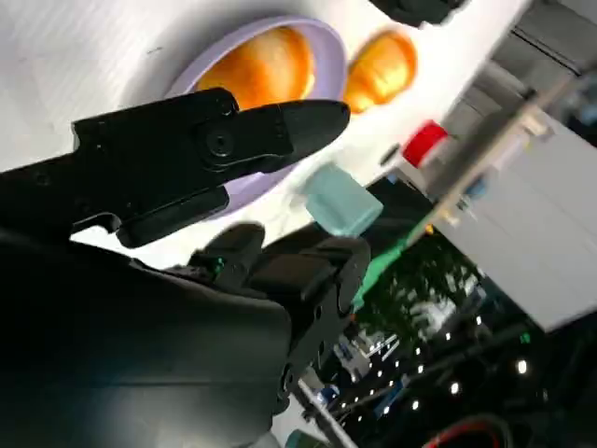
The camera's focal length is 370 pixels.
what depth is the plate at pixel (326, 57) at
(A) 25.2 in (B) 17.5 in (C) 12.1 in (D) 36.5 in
C
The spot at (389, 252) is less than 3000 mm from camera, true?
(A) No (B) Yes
B
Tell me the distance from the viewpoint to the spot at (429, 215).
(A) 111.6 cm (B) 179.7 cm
A
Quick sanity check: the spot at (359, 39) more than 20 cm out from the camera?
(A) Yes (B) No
A
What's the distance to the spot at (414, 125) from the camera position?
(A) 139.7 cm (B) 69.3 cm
B
